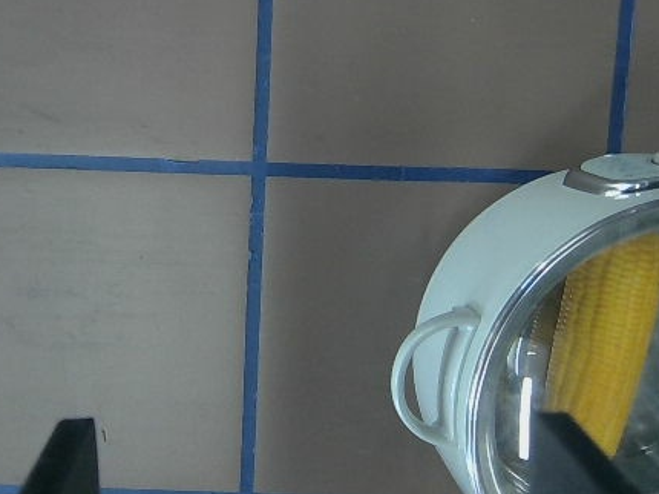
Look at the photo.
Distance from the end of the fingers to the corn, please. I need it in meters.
0.301 m
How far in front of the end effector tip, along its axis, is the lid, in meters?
0.230 m
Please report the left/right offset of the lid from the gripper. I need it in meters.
0.192 m right
